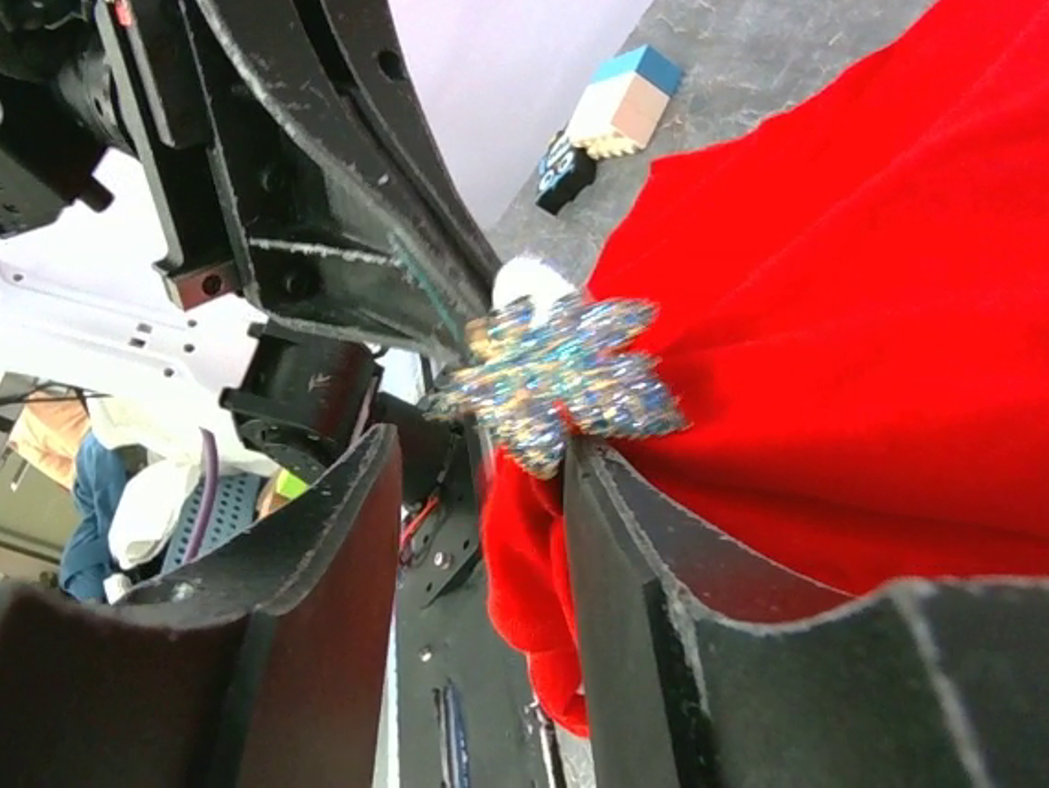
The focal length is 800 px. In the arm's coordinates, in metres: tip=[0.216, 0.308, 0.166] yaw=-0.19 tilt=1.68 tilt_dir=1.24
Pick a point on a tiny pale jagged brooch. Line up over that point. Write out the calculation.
Tiny pale jagged brooch: pixel (554, 382)
Spot straight below the gripper: (905, 654)
Offset right in the image ≈ 0.014 m, ignoring height (the point only appears left of the landing spot because of the viewpoint)
Offset up in the image ≈ 0.008 m
Image right, in the arm's axes = (cos(yaw), sin(yaw)) = (cos(-0.19), sin(-0.19)) = (0.982, -0.189)
Image up, in the arm's axes = (-sin(yaw), cos(yaw)) = (0.189, 0.982)
Move = offset right × image right + offset up × image up = 0.014 × (0.982, -0.189) + 0.008 × (0.189, 0.982) = (0.015, 0.005) m
New position = tip + move = (0.216, 0.308) + (0.015, 0.005) = (0.231, 0.313) m
Length of the move = √(0.015² + 0.005²) = 0.016 m
Lined up already (within 0.02 m)? 0.016 < 0.02, so yes
